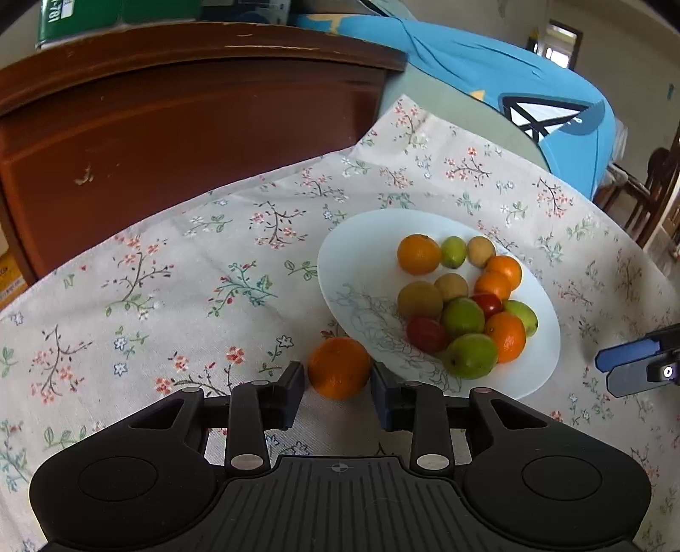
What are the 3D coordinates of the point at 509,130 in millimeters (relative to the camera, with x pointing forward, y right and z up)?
(313, 207, 201)

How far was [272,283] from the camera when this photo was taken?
0.217m

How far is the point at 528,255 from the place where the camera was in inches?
12.65

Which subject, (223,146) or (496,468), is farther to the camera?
(223,146)

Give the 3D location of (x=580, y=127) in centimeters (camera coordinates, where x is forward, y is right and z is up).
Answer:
(25.5, 28.1, 19.5)

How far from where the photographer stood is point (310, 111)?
0.982ft

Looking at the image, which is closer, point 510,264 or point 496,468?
point 496,468

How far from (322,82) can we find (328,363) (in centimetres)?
28.9

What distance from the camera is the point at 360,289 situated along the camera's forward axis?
21.8cm

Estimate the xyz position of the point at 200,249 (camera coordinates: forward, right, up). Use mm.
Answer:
(223, -107, 34)

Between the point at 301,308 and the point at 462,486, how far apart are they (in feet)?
0.545

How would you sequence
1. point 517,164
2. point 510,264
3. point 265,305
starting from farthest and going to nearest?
point 517,164, point 510,264, point 265,305

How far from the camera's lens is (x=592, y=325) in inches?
9.95

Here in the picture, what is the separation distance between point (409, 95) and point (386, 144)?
87 mm

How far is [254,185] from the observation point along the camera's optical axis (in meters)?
0.290

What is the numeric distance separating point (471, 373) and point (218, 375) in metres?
0.138

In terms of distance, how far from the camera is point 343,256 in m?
0.236

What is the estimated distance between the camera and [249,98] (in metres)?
0.231

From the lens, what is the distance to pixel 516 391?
16.8 cm

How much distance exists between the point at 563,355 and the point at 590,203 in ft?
0.724

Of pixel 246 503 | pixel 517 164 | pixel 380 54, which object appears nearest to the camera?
pixel 246 503

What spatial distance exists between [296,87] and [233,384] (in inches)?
10.71
